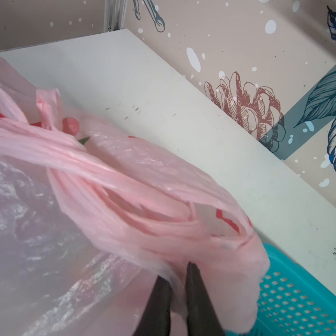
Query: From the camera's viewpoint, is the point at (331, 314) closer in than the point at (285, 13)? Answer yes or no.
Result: yes
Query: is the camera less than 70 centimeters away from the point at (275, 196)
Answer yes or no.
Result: yes
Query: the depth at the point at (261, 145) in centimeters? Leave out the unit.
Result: 51.1
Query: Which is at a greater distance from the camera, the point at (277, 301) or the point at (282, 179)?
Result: point at (282, 179)
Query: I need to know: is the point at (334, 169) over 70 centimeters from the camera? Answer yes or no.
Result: no
